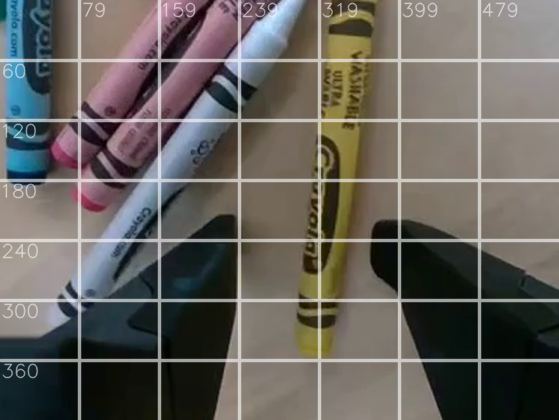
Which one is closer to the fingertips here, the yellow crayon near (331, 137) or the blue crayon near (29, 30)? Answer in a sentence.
The closer one is the yellow crayon.
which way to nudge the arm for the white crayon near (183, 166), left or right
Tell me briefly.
Easy: left.
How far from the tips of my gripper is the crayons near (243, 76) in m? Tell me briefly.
0.043 meters, roughly.
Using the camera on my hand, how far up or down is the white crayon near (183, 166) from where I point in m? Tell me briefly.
Should be 0.022 meters up.
